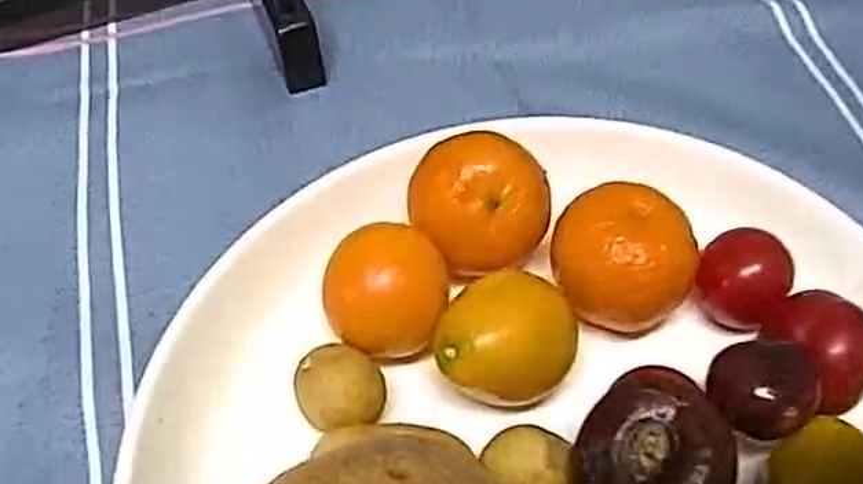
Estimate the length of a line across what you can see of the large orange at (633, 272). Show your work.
True size ≈ 4.4 cm
Endpoints: (592, 189), (658, 322)
Size in pixels = √((658 - 592)² + (322 - 189)²) = 148 px
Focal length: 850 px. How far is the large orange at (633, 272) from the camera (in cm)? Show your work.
Distance from the camera = focal length · true size / size in pixels = 850 · 4.4 / 148 = 25.3 cm
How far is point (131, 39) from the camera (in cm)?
36.8
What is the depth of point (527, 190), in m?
0.25
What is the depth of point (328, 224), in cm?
25.9
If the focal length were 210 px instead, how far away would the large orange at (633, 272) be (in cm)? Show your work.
Distance from the camera = focal length · true size / size in pixels = 210 · 4.4 / 148 = 6.2 cm
